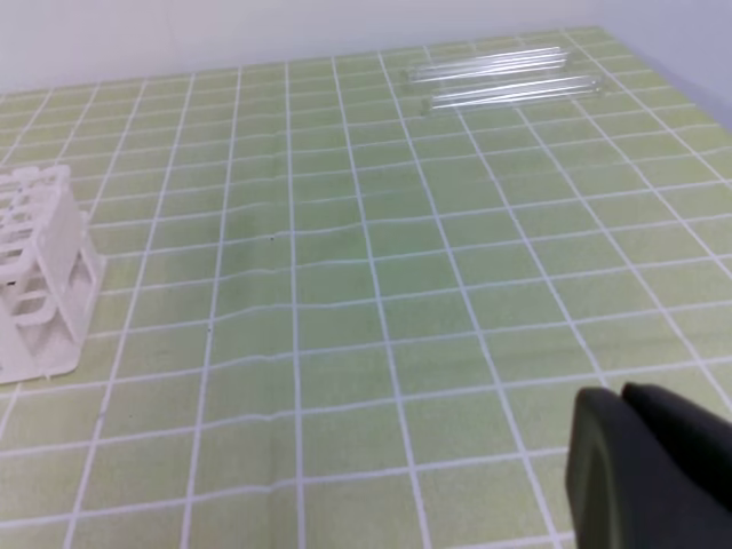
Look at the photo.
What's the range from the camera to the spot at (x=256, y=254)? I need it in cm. approx. 43.6 centimetres
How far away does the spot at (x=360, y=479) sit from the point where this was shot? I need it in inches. approx. 11.5 inches
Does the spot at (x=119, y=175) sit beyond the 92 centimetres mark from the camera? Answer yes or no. no
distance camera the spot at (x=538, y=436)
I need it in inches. approx. 12.0 inches
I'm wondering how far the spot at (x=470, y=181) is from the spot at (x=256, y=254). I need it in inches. approx. 6.4 inches
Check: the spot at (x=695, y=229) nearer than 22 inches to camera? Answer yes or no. yes
